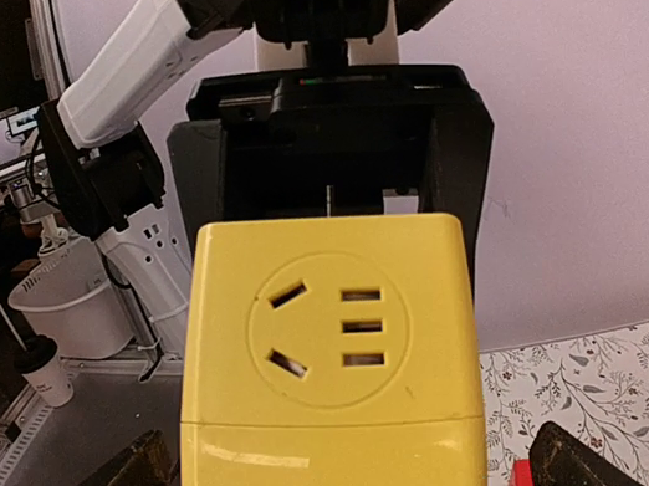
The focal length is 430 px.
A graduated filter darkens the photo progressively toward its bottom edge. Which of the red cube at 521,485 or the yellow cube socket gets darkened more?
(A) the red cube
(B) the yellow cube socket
(A)
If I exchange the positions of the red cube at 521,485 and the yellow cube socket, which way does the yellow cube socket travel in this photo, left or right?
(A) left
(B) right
(B)
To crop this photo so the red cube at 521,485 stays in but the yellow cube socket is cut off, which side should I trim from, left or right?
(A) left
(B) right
(A)
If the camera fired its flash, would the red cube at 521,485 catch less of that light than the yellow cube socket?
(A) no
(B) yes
(B)
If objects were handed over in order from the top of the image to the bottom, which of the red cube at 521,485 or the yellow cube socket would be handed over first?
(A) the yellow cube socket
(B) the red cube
(A)
